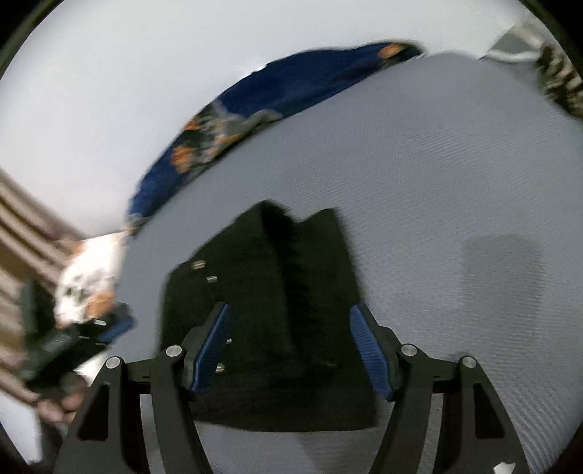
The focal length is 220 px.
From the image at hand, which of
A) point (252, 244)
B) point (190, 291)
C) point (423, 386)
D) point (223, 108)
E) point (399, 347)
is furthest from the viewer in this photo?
point (223, 108)

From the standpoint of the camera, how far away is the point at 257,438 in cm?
15.7

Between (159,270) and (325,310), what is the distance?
378 mm

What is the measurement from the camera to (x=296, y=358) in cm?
14.8

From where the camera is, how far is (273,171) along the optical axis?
0.340 meters

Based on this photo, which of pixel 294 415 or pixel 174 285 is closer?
pixel 294 415

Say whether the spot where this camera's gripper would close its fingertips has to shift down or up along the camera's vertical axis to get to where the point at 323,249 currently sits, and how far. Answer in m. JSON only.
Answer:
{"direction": "up", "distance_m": 0.034}

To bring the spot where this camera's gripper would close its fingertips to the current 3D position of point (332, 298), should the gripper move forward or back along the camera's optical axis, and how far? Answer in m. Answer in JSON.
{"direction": "forward", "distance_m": 0.055}

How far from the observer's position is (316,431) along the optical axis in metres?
0.134

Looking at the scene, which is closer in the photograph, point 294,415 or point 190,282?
point 294,415

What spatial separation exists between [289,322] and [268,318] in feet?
0.055

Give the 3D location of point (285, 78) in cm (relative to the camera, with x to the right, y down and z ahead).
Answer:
(-1.0, -34.2, 36.3)

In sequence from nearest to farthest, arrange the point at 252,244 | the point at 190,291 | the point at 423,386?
1. the point at 423,386
2. the point at 252,244
3. the point at 190,291

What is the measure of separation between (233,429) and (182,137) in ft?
1.900

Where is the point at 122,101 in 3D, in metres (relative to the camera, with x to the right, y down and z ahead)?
(-0.465, -0.405, 0.394)

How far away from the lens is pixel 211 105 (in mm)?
414

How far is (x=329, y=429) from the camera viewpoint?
13.0cm

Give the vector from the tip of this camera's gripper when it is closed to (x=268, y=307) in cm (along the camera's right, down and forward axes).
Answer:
(-1.8, 1.0, 4.1)

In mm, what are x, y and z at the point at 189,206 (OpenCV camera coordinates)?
(-226, -93, 465)

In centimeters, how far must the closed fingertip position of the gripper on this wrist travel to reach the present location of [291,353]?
4.4

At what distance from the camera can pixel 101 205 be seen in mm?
676

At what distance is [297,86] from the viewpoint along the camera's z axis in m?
0.366

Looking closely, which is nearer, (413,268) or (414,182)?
(413,268)

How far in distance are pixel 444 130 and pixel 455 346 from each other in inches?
9.57

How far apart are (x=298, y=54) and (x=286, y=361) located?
0.546 m

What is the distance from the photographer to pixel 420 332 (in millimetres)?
140

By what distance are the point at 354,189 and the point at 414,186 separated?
68 mm
